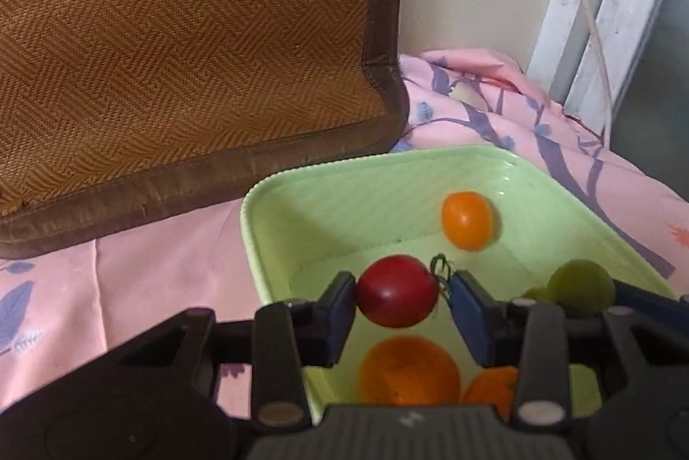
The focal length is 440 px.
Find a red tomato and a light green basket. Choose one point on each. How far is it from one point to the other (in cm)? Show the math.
Red tomato: at (398, 291), depth ≈ 13.4 cm
Light green basket: at (316, 222), depth ≈ 22.5 cm
Difference in the image plane ≈ 4.7 cm
Depth difference = 22.5 − 13.4 = 9.1 cm
Total distance = √(difference in the image plane² + depth difference²) = √(4.7² + 9.1²) = 10.2 cm
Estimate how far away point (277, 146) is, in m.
0.305
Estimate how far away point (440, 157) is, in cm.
25.3
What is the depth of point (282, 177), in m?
0.206
